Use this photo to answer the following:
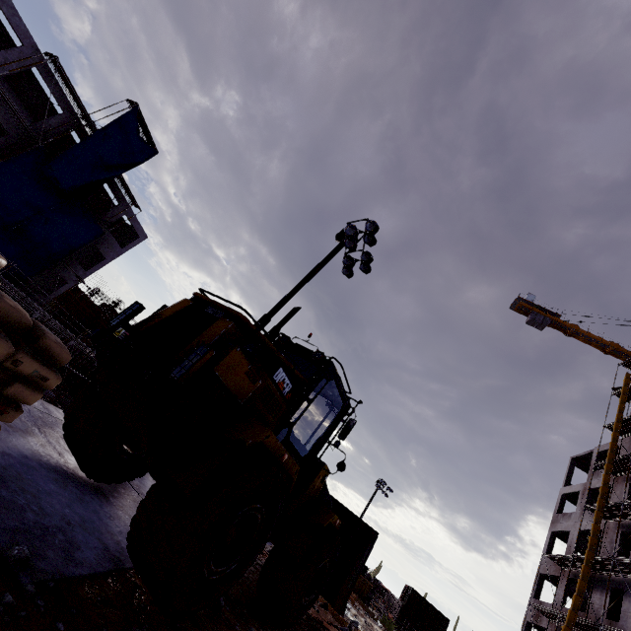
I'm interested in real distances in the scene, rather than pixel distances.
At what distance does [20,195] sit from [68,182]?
10.4ft

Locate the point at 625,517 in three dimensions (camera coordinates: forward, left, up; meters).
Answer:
(23.44, -23.03, -14.98)

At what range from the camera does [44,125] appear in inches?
917

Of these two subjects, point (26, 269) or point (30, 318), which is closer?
point (30, 318)

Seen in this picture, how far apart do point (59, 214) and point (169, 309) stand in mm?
28488

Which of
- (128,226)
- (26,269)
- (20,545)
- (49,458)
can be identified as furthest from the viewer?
(128,226)

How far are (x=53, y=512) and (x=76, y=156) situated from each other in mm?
29201

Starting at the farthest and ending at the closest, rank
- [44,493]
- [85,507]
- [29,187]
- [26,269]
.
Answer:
[26,269]
[29,187]
[85,507]
[44,493]

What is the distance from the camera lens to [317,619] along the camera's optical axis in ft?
28.3

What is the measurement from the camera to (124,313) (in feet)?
15.2

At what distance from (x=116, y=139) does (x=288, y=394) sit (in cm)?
2980

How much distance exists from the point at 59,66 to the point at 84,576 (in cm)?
3035

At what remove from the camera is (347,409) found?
7461 millimetres

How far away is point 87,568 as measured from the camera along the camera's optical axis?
3217mm

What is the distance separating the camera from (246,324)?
4547 millimetres

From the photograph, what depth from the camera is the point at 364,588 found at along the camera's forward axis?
28859 mm

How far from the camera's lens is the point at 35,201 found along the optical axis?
77.5ft

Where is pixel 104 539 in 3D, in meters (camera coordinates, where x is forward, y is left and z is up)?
(3.92, 2.63, -2.79)

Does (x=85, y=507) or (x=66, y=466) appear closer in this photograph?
(x=85, y=507)

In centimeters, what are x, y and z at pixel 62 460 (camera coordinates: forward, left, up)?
(491, 394, -226)

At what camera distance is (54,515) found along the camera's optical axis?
355 cm

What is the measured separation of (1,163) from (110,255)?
11.7 meters

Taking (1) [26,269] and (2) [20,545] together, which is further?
(1) [26,269]
